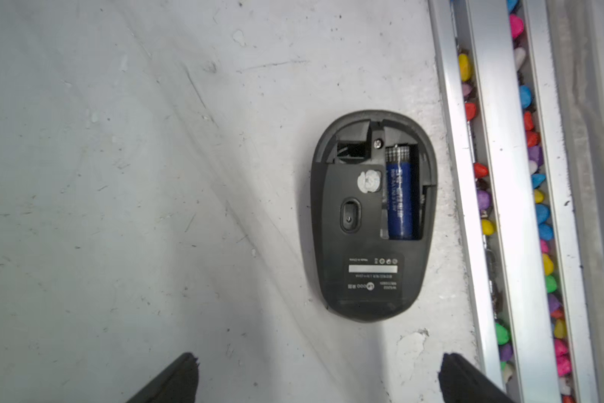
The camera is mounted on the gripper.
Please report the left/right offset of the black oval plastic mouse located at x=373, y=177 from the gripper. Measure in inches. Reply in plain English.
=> About 0.9 inches to the right.
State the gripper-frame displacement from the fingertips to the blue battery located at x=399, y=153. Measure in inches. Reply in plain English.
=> Travel 1.4 inches to the right, 2.4 inches up and 2.4 inches forward.
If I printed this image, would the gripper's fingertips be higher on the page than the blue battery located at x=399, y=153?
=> No.
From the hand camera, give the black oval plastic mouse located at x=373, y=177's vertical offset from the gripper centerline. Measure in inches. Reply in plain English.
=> It's 2.1 inches up.
